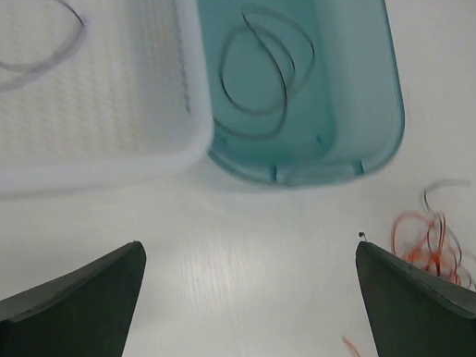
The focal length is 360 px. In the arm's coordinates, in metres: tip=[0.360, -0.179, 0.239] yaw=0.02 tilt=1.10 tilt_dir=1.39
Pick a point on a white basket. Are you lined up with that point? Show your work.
White basket: pixel (119, 112)
Spot straight below the gripper: (163, 263)
Error right in the image ≈ -0.051 m
Error up in the image ≈ 0.148 m
Image right, in the arm's axes = (cos(yaw), sin(yaw)) = (cos(0.02), sin(0.02)) = (1.000, 0.020)
Image up, in the arm's axes = (-sin(yaw), cos(yaw)) = (-0.020, 1.000)
Move = error right · image right + error up · image up = -0.051 · (1.000, 0.020) + 0.148 · (-0.020, 1.000) = (-0.054, 0.147) m
Goal = tip + move = (0.360, -0.179) + (-0.054, 0.147) = (0.306, -0.032) m
Length of the move = √((-0.054)² + 0.147²) = 0.157 m
Lined up (within 0.02 m)? 0.157 ≥ 0.02, so no
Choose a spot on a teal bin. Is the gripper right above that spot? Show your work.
Teal bin: pixel (307, 98)
Spot straight below the gripper: (163, 263)
Error right in the image ≈ 0.169 m
Error up in the image ≈ 0.209 m
Image right, in the arm's axes = (cos(yaw), sin(yaw)) = (cos(0.02), sin(0.02)) = (1.000, 0.020)
Image up, in the arm's axes = (-sin(yaw), cos(yaw)) = (-0.020, 1.000)
Move = error right · image right + error up · image up = 0.169 · (1.000, 0.020) + 0.209 · (-0.020, 1.000) = (0.165, 0.212) m
Goal = tip + move = (0.360, -0.179) + (0.165, 0.212) = (0.525, 0.033) m
Length of the move = √(0.165² + 0.212²) = 0.269 m
Lined up (within 0.02 m)? 0.269 ≥ 0.02, so no
